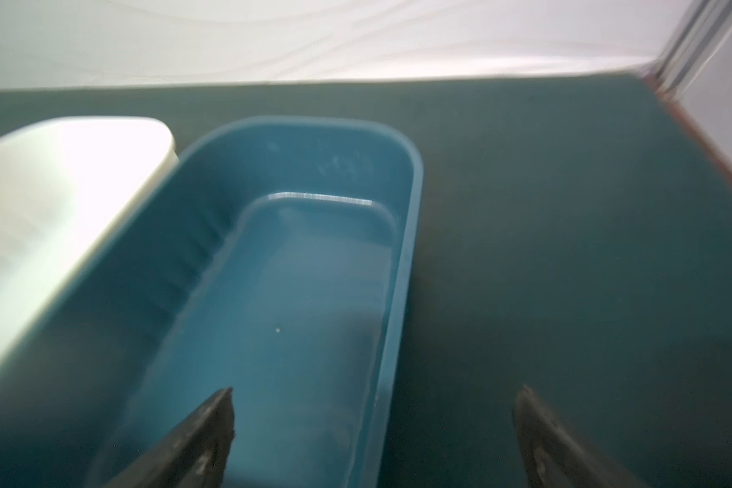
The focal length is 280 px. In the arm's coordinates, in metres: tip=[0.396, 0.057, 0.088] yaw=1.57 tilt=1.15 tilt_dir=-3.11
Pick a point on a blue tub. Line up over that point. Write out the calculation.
Blue tub: at (246, 289)
Where the gripper would land: (372, 407)
Offset right in the image ≈ -0.094 m
Offset up in the image ≈ 0.083 m
Image right, in the arm's axes = (cos(yaw), sin(yaw)) = (cos(1.57), sin(1.57)) = (0.001, 1.000)
Image up, in the arm's axes = (-sin(yaw), cos(yaw)) = (-1.000, 0.001)
Move = offset right × image right + offset up × image up = -0.094 × (0.001, 1.000) + 0.083 × (-1.000, 0.001) = (-0.083, -0.094) m
Target = tip + move = (0.396, 0.057) + (-0.083, -0.094) = (0.313, -0.037) m
Length of the move = √((-0.083)² + (-0.094)²) = 0.125 m
Lined up already (within 0.02 m)? 0.125 ≥ 0.02, so no
